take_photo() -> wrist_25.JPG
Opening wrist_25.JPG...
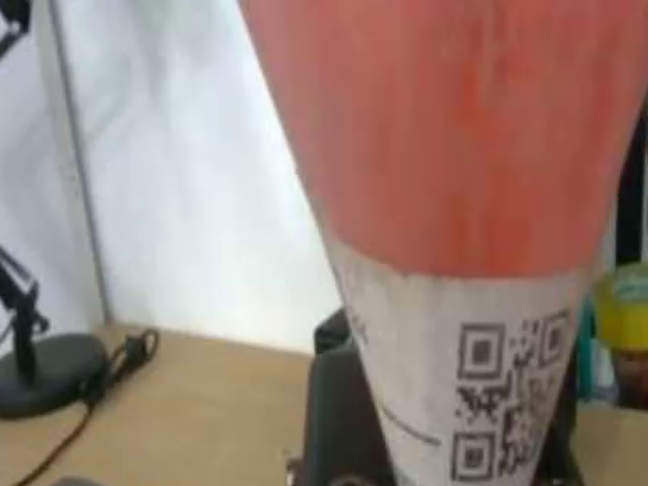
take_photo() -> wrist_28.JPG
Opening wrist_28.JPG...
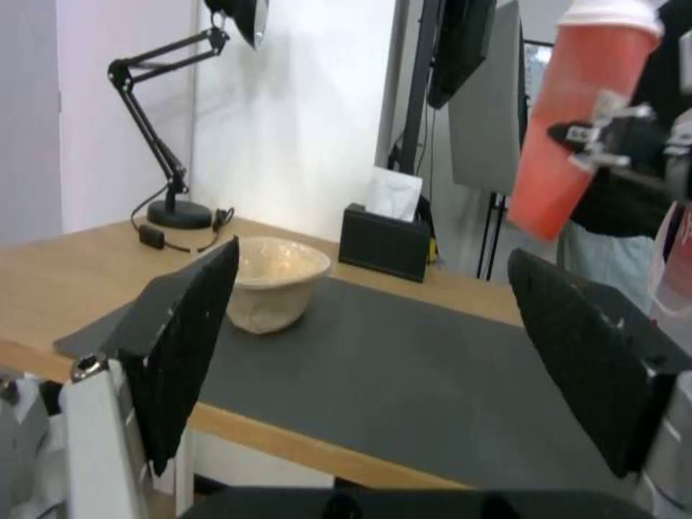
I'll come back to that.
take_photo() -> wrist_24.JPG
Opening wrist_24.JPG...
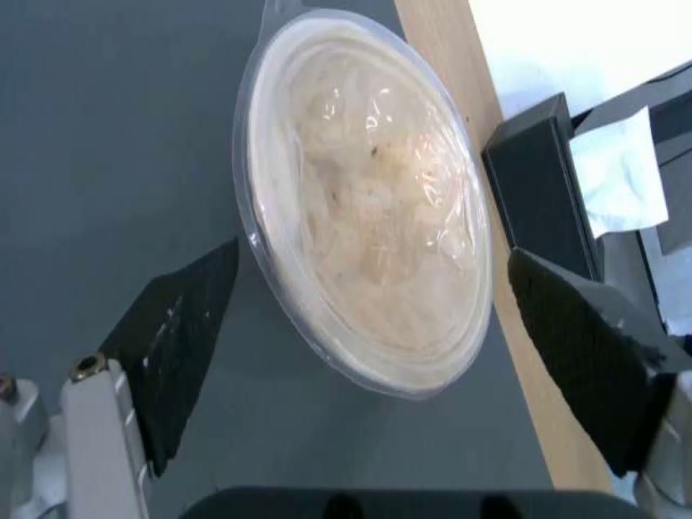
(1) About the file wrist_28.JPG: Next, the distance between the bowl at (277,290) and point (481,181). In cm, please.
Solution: 183.6 cm.
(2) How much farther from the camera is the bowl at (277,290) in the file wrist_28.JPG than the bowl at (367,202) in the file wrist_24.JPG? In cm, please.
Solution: 21.2 cm.
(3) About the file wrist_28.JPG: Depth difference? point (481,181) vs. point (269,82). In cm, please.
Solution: 105.3 cm.
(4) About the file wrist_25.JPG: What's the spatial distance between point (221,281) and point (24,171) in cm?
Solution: 32.7 cm.
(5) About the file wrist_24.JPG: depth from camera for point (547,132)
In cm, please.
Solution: 42.3 cm.
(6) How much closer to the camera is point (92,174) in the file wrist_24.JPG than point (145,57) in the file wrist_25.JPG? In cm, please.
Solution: 71.9 cm.
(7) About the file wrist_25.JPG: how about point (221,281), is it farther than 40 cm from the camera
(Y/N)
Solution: Y.
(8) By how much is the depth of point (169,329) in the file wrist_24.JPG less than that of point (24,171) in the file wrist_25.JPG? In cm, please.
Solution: 89.3 cm.
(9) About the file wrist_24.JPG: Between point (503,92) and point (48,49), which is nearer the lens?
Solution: Point (48,49).
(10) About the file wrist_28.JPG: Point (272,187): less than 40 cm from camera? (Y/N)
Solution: N.
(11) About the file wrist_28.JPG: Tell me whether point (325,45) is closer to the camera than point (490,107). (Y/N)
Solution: Y.
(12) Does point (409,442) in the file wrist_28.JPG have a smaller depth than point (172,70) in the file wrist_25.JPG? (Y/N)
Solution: Y.
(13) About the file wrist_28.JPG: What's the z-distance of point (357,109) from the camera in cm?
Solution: 92.5 cm.
